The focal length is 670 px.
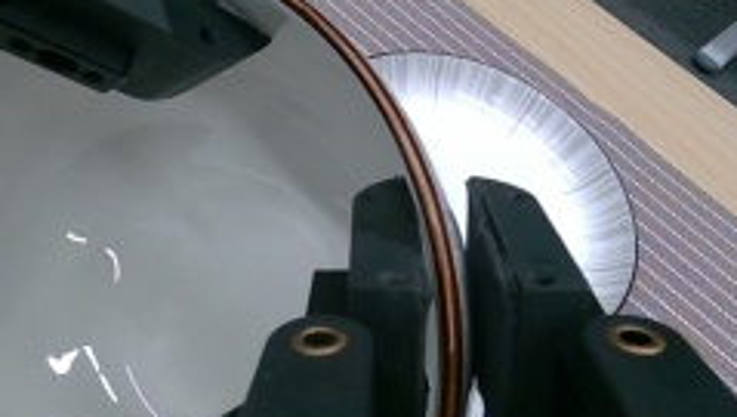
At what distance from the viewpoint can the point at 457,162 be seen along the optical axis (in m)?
0.37

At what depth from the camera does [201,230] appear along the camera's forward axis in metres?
0.14

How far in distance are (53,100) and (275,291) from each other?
57 mm

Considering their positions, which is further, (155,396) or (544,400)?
(155,396)

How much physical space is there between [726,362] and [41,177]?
34.0cm

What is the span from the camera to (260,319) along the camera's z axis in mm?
134

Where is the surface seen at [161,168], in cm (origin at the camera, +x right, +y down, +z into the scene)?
(-4.2, -0.8, 13.8)

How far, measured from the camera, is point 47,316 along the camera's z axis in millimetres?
139

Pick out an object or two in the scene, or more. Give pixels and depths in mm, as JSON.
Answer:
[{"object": "bowl wall", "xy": [38, 282], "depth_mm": 140}, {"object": "white ribbed plate", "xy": [513, 128], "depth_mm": 384}, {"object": "placemat", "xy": [716, 267], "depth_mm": 385}]

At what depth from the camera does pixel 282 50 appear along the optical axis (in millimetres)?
101

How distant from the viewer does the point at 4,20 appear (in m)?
0.09

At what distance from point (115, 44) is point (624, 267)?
28.7 centimetres

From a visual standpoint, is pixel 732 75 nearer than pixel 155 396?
No

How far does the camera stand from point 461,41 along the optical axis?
440 millimetres

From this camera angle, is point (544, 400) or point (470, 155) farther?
point (470, 155)

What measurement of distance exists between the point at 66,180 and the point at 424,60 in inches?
10.39

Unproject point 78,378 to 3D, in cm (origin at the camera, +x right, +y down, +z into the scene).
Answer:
(-5.8, 3.4, 13.5)

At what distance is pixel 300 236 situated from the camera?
13.0cm
